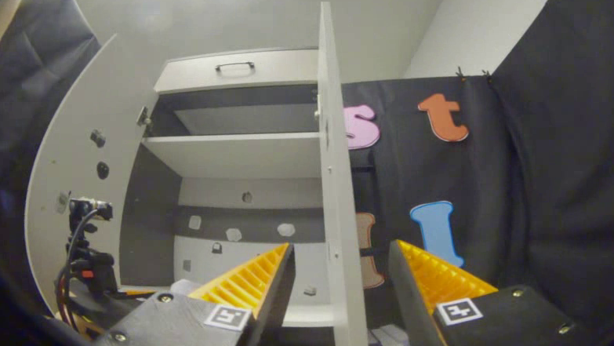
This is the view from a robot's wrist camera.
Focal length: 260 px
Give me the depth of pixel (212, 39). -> 1836 mm.
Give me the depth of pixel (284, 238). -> 715 mm.
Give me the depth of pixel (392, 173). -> 870 mm.
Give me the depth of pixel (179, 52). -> 1904 mm.
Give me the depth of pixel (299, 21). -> 1714 mm.
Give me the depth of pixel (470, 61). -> 1195 mm.
